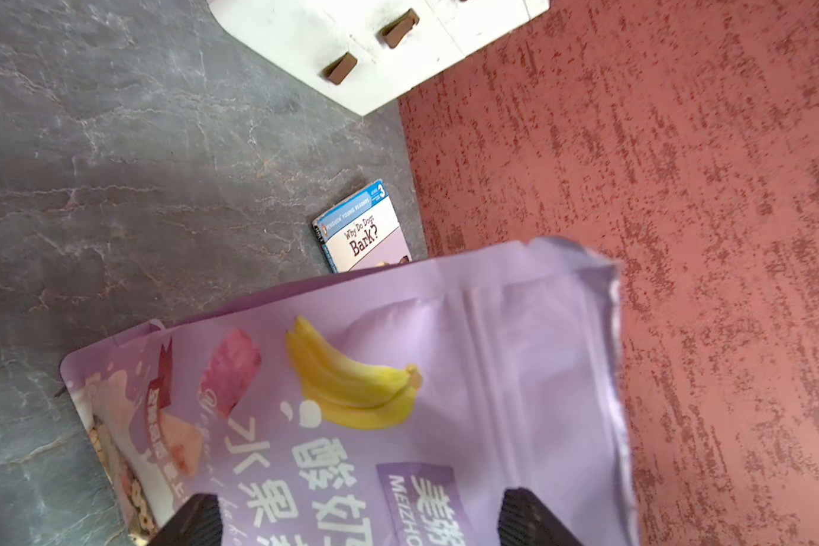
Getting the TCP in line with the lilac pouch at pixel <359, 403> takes 0.0 centimetres to the left and 0.8 centimetres up.
